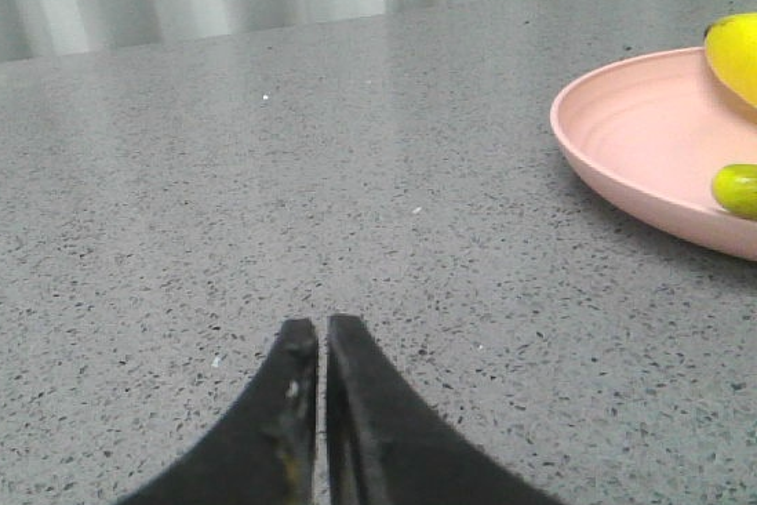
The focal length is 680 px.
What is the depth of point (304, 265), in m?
0.276
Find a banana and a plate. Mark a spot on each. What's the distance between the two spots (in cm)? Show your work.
Banana: pixel (731, 39), depth ≈ 32.8 cm
Plate: pixel (648, 126), depth ≈ 34.3 cm
Offset across the image ≈ 5.1 cm
Depth offset = 34.3 − 32.8 = 1.5 cm
Distance = √(offset across the image² + depth offset²) = √(5.1² + 1.5²) = 5.3 cm
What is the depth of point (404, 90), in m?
0.456
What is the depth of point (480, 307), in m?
0.240
